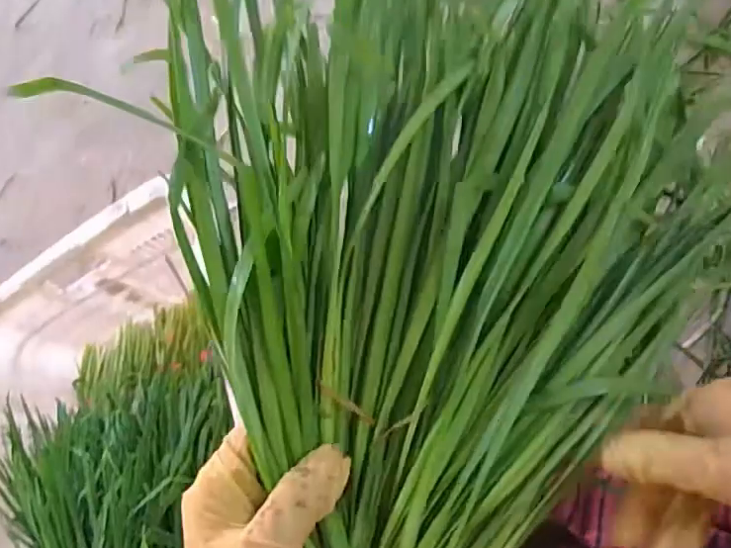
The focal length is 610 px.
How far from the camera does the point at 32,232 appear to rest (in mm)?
1233

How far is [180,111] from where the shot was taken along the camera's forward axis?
0.830 ft

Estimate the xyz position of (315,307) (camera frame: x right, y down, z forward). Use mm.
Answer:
(-21, 14, 259)

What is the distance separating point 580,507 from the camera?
0.397m

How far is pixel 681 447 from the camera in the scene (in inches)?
9.04

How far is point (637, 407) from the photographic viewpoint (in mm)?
282

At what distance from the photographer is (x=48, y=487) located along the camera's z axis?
0.694m

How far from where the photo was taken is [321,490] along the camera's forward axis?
24.1 cm

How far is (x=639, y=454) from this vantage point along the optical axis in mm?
234

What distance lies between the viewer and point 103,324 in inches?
33.31
